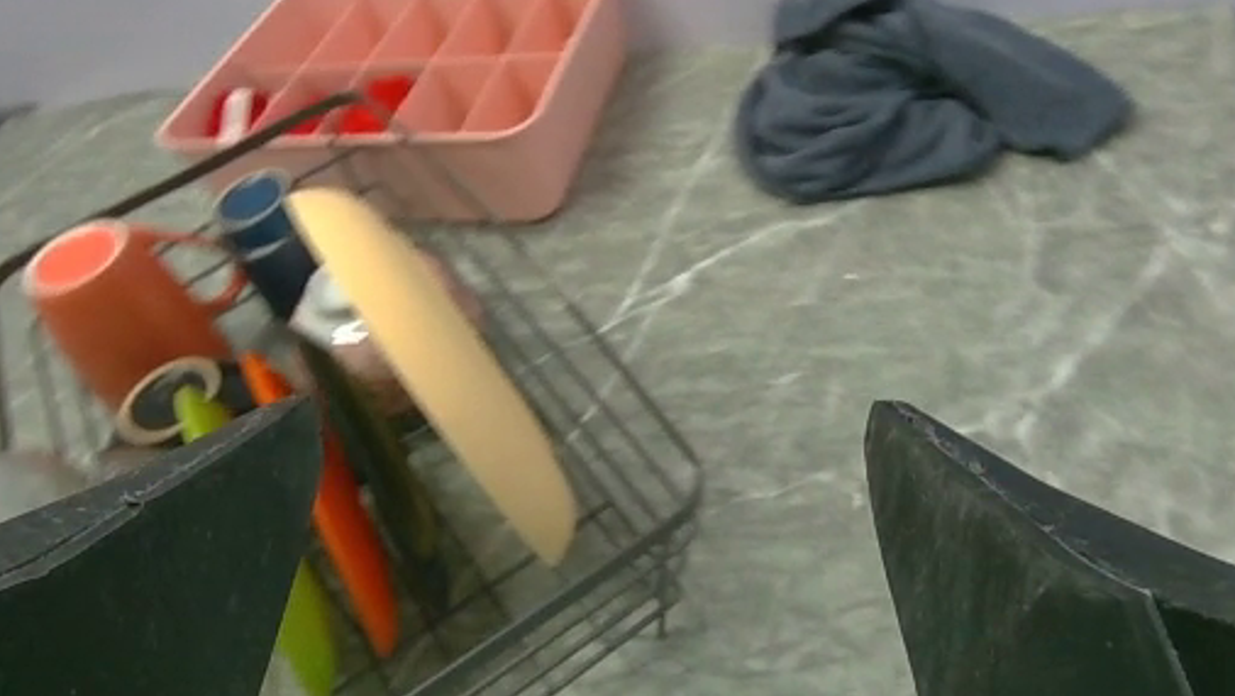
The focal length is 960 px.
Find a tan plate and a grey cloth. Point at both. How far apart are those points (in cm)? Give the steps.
Tan plate: pixel (460, 384), depth ~ 34.7 cm
Grey cloth: pixel (892, 91), depth ~ 63.0 cm
Gap across the image ~ 28.9 cm
Depth gap = 63.0 - 34.7 = 28.3 cm
Total distance = sqrt(gap across the image**2 + depth gap**2) = sqrt(28.9**2 + 28.3**2) = 40.4 cm
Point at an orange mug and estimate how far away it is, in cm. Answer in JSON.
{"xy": [106, 299], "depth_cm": 52.0}
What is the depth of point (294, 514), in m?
0.138
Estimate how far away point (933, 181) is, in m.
0.613
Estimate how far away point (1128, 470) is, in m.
0.449
